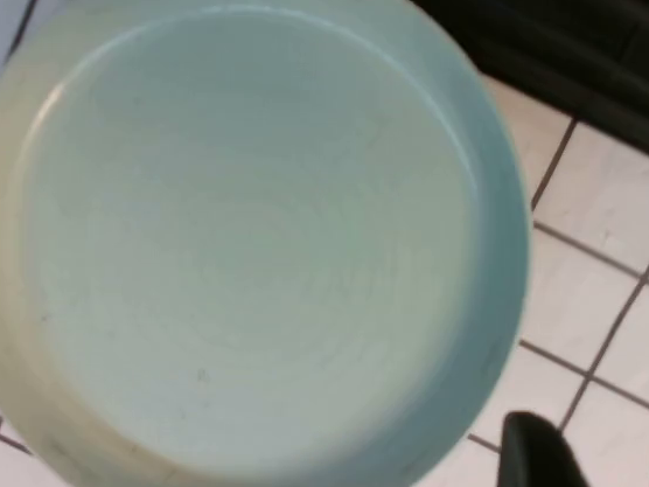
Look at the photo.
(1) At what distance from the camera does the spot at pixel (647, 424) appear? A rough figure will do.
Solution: 29 cm
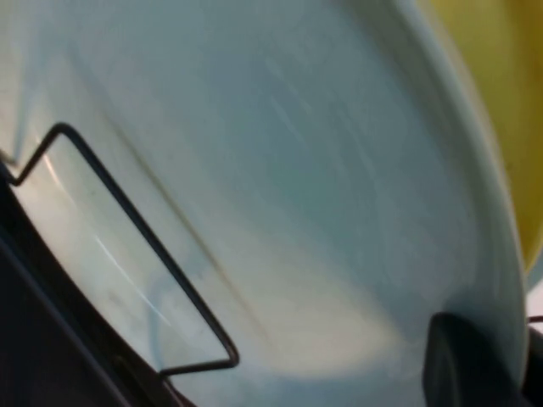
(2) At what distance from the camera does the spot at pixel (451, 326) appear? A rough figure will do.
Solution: 10 cm
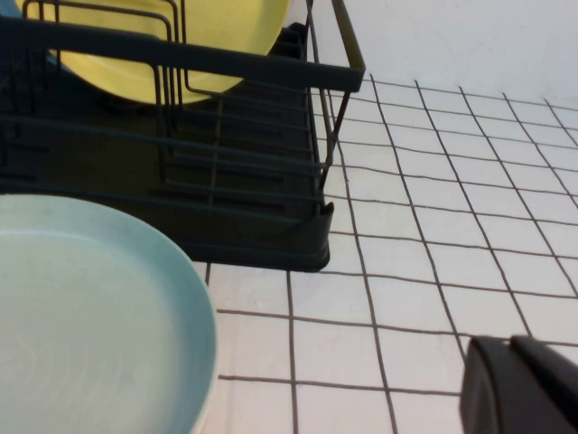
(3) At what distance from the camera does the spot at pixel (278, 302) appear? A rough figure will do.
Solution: 32 cm
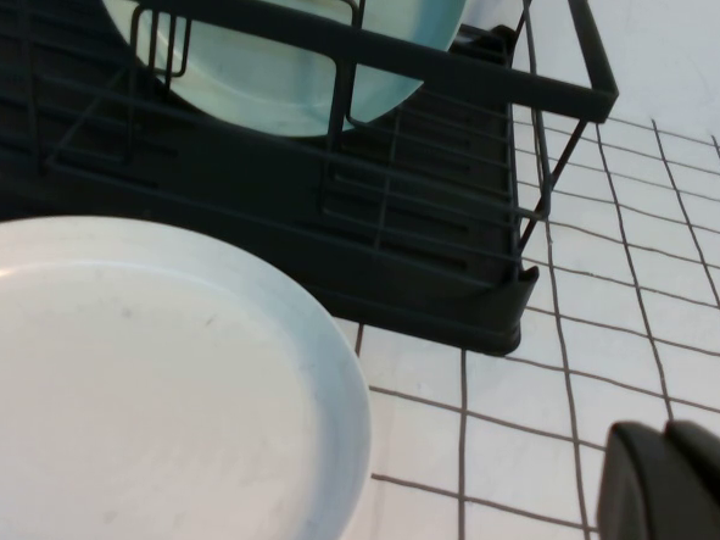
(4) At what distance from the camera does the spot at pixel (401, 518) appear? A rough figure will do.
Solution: 27 cm
